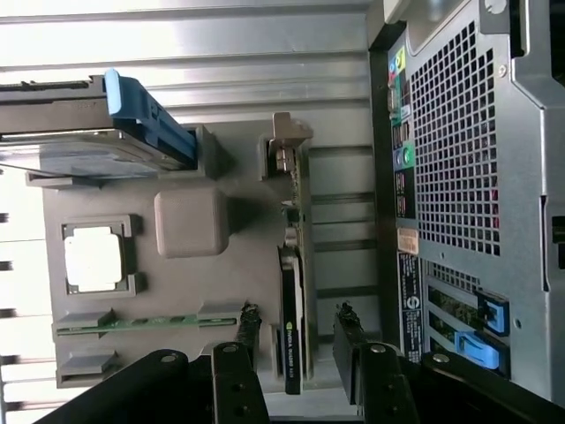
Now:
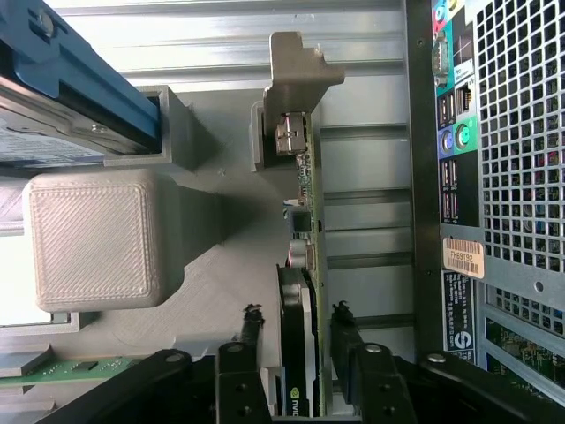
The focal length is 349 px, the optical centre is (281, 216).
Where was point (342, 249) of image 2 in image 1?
[325, 237]
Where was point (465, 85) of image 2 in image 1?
[407, 121]
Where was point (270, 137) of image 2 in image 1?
[272, 158]
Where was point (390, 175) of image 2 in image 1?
[360, 182]
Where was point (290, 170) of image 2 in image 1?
[285, 179]
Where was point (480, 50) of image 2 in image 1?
[414, 100]
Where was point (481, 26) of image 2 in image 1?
[413, 84]
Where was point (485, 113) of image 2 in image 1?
[417, 142]
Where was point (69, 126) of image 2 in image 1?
[150, 158]
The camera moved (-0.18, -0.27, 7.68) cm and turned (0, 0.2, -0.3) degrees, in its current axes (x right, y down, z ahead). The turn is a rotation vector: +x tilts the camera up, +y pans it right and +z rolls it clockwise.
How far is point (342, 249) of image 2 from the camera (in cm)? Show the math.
In image 1: (325, 237)
Lens distortion: small
Corrected for the turn = (325, 237) rotated by (0, -0.2, 0.3) degrees = (324, 237)
Shift in x = 324 - 342 = -18 px
Pixels from centre = 324 - 281 = 43 px
Depth = (focal length · move right - pixels from centre · move ahead) / shift = (349 · (-0.18) - 43 · 7.68) / (-18) = (-62.82 - 330.24) / (-18) = -393.06 / (-18) = 21.8 cm
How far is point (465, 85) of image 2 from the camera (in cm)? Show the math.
In image 1: (407, 121)
Lens distortion: small
Corrected for the turn = (407, 121) rotated by (0, -0.2, 0.3) degrees = (406, 122)
Shift in x = 406 - 465 = -59 px
Pixels from centre = 406 - 281 = 125 px
Depth = (focal length · move right - pixels from centre · move ahead) / shift = (349 · (-0.18) - 125 · 7.68) / (-59) = (-62.82 - 960) / (-59) = -1022.82 / (-59) = 17.3 cm
